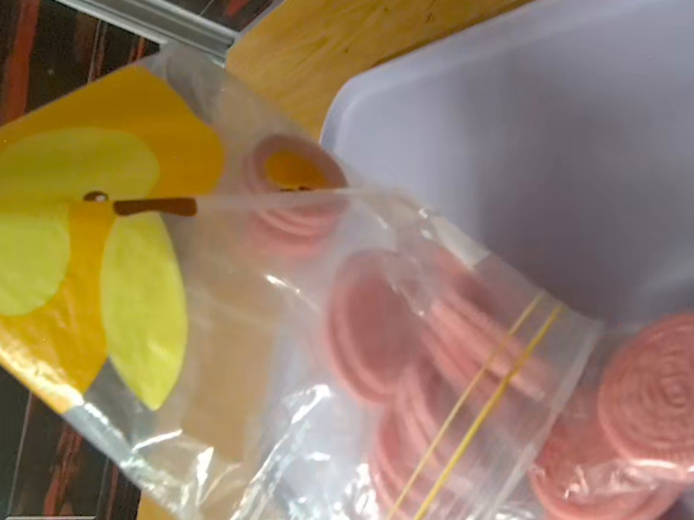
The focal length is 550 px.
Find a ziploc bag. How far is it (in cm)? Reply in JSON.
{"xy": [232, 304], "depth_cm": 15.9}
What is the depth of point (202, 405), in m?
0.161
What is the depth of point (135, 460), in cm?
16.4
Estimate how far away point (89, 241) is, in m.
0.158
